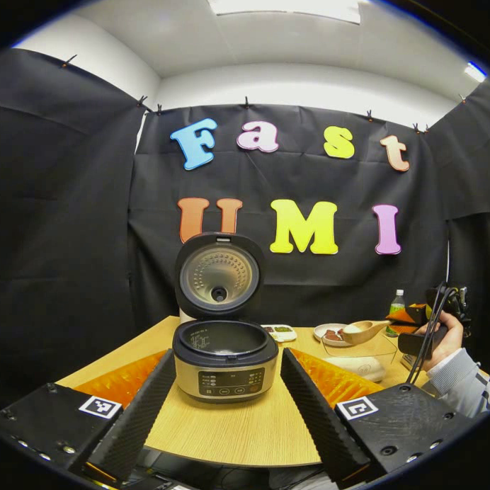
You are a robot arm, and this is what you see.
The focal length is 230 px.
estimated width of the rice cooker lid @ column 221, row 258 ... 21 cm
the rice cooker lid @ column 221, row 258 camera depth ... 55 cm
